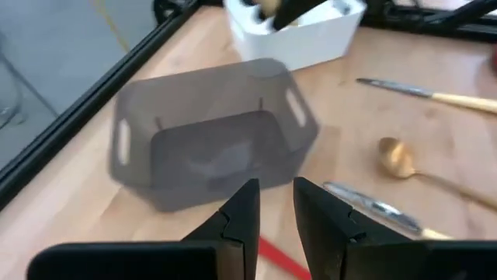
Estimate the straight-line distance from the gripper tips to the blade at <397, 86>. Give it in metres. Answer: About 0.368 m.
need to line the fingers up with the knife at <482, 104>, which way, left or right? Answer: Right, I think.
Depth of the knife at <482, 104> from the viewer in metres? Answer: About 0.349 m from the camera.
